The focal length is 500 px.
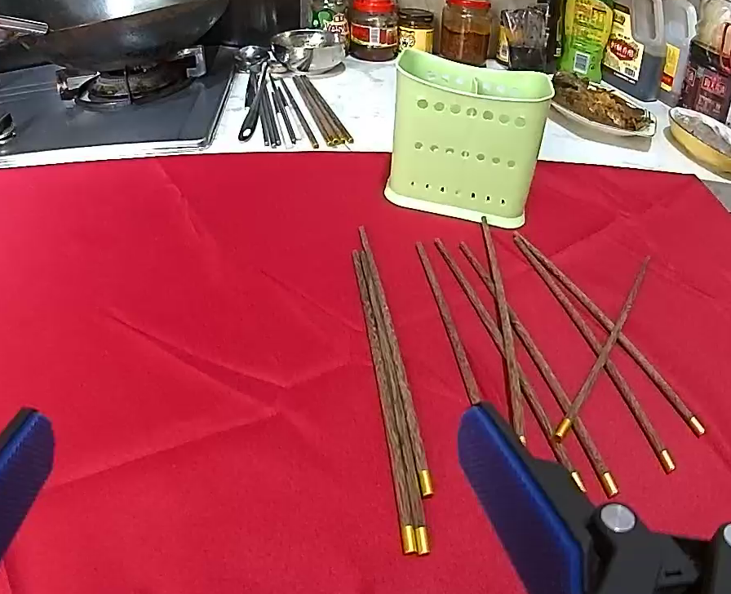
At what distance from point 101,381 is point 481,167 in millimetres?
363

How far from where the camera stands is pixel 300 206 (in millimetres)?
471

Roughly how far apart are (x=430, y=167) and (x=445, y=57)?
51.8 cm

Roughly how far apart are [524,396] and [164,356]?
0.828 feet

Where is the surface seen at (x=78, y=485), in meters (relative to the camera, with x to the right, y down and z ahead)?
(-0.165, 0.117, 0.250)

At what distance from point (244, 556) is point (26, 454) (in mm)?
188

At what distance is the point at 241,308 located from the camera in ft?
1.21

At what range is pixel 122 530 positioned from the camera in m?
0.24

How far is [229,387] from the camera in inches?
12.50

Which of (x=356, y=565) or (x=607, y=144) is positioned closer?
(x=356, y=565)

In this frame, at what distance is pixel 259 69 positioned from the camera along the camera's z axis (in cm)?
74.7

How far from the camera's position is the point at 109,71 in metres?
0.65

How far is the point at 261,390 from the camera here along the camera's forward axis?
1.048 ft

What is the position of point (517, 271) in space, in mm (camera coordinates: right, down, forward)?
(135, -21, 428)

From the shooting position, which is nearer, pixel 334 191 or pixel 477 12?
pixel 334 191

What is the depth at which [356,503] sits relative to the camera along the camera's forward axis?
0.887 ft

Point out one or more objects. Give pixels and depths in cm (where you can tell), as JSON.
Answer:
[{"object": "steel wok", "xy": [134, 11]}, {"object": "gas hob", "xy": [60, 109], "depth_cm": 61.4}, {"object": "red cloth-covered table", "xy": [109, 346], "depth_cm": 32.8}]

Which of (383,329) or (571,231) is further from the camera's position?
(571,231)
